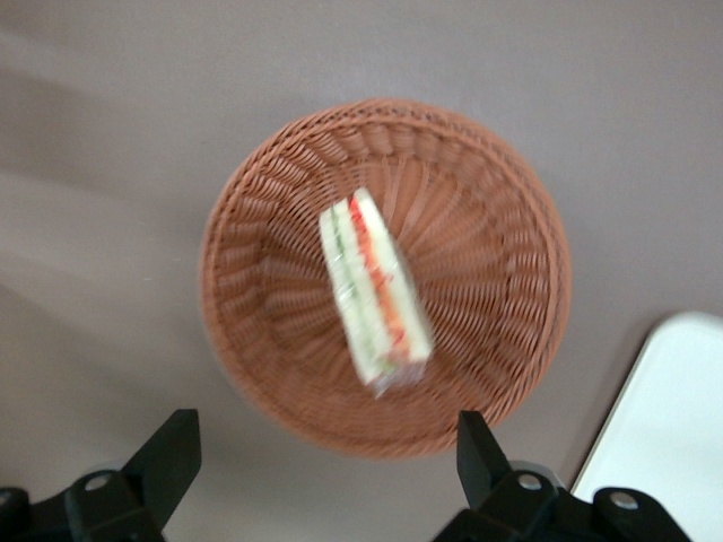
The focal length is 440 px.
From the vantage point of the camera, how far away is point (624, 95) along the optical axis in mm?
351

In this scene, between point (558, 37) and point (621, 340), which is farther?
point (621, 340)

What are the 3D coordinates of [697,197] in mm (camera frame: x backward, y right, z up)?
(-364, 279, 67)

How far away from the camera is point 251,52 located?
0.362 metres

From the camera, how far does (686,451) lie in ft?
1.359

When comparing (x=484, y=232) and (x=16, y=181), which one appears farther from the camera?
(x=16, y=181)

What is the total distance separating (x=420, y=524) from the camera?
1.491ft

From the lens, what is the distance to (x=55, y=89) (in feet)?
1.242

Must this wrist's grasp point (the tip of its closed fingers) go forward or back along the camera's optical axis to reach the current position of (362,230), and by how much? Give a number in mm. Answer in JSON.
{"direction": "forward", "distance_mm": 163}

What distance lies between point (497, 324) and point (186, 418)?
30.1 cm

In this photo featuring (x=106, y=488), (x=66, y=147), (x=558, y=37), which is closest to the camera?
(x=106, y=488)

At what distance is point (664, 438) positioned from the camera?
0.412 m

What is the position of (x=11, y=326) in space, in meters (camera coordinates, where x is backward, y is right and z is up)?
(-0.433, -0.351, -0.050)

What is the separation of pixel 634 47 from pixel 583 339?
0.800 feet

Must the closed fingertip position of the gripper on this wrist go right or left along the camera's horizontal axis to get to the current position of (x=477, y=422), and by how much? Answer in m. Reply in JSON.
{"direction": "right", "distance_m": 0.047}

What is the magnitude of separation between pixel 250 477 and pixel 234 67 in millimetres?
395

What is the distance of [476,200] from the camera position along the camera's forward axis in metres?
0.362

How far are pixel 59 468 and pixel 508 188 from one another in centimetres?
53.2

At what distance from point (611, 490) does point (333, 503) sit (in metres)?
0.412

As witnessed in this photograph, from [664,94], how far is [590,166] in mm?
76

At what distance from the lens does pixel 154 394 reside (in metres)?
0.440

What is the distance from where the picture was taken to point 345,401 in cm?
40.5

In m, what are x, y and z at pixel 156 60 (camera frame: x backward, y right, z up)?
(-0.368, -0.176, 0.183)

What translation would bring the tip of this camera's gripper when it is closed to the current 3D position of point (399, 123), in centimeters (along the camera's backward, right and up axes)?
(-15.2, 3.7, 16.3)

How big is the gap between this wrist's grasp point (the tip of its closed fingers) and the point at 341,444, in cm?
23.8

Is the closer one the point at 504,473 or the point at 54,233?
the point at 504,473

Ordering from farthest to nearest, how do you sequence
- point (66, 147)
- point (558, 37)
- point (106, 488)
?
point (66, 147) → point (558, 37) → point (106, 488)
